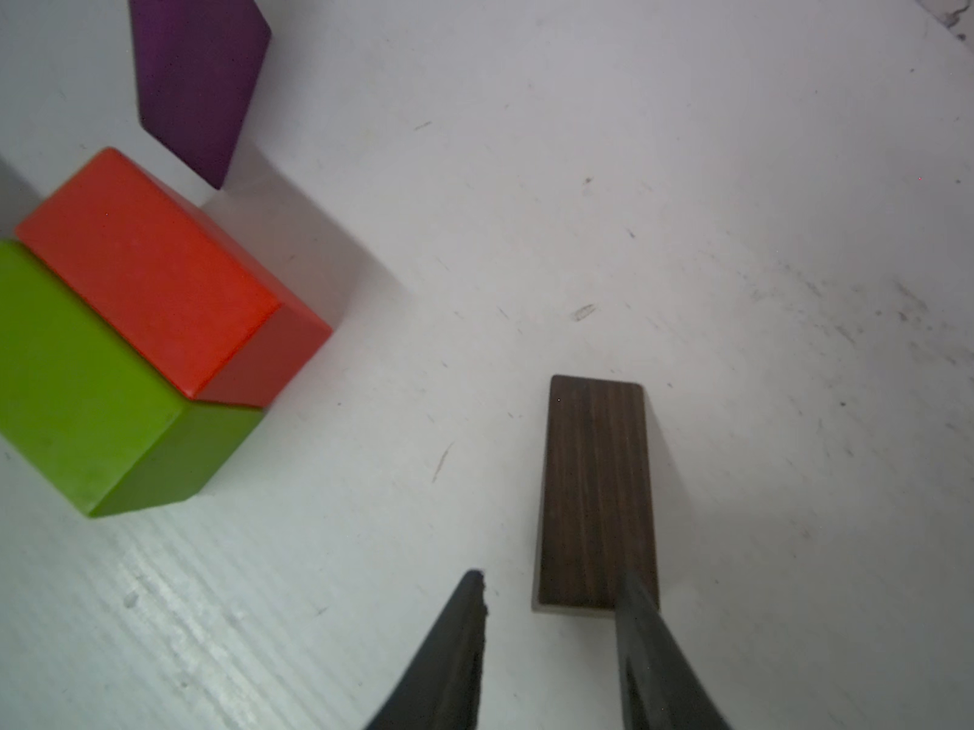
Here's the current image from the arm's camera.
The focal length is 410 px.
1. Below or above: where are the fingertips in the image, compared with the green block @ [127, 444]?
In the image, the fingertips are below the green block @ [127, 444].
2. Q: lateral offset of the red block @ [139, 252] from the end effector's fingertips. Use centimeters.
The TCP must translate sideways to align with the red block @ [139, 252], by 9.6 cm left.
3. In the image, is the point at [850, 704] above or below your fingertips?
In the image, the point at [850, 704] is below the fingertips.
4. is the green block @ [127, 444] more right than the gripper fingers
no
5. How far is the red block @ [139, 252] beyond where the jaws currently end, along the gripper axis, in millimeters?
Ignoring sideways offset, the red block @ [139, 252] is ahead of the fingertips along the tool axis by 35 mm.
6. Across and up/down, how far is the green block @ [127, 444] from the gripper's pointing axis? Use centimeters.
The alignment correction needed for the green block @ [127, 444] in the end effector's frame is 9.2 cm left and 3.2 cm up.
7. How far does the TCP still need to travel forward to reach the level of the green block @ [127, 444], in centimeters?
Only counting the approach direction, the green block @ [127, 444] is forward of the fingertip plane by 1.0 cm.
